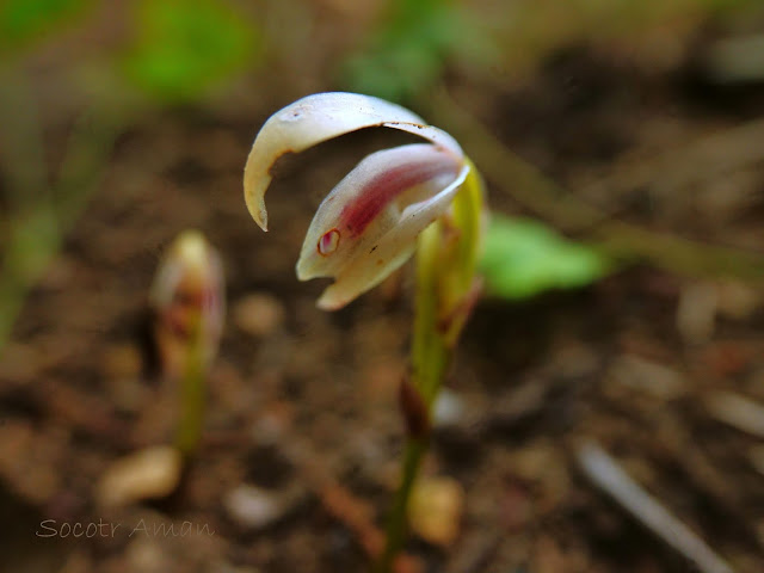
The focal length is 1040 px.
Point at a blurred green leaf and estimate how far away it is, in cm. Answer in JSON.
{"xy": [535, 259], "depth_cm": 13.0}
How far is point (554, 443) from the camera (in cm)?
12.2
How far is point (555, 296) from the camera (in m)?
0.143
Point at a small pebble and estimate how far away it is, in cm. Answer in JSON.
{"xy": [140, 476], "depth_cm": 12.1}
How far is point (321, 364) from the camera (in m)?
0.139
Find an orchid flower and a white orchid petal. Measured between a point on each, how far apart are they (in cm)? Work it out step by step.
Orchid flower: at (363, 195), depth ≈ 8.4 cm
White orchid petal: at (322, 128), depth ≈ 7.8 cm
Offset in the image plane ≈ 0.5 cm
Depth offset = 8.4 - 7.8 = 0.6 cm
Straight-line distance = sqrt(offset in the image plane^2 + depth offset^2) = sqrt(0.5^2 + 0.6^2) = 0.8 cm
